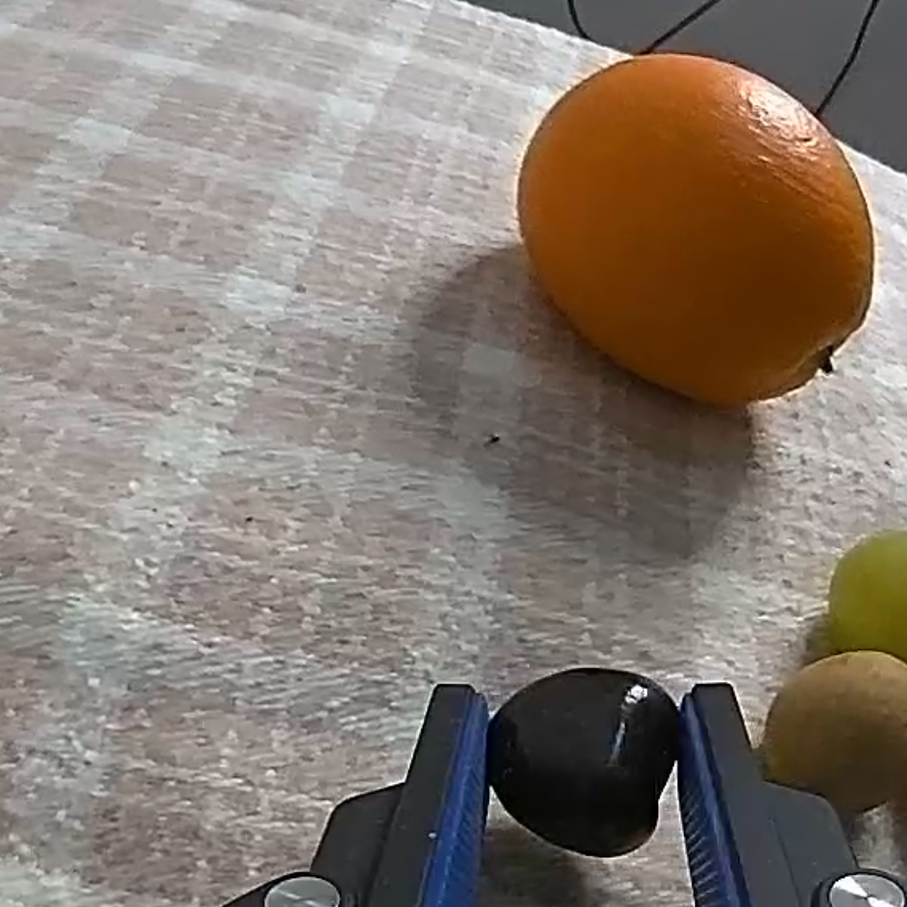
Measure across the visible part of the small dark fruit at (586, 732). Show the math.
Real span ≈ 2.3 cm
Endpoints: (550, 844), (608, 668)
Span in pixels = sqrt((608 - 550)^2 + (844 - 668)^2) = 185 px
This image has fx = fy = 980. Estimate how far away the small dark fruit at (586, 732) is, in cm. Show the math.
Distance = focal length * real span / span in pixels = 980 * 2.3 / 185 = 12.2 cm
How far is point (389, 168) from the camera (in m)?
0.217
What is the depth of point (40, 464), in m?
0.135
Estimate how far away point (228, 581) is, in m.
0.135
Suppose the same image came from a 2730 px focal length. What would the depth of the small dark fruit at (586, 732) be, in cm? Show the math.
Distance = focal length * real span / span in pixels = 2730 * 2.3 / 185 = 33.9 cm
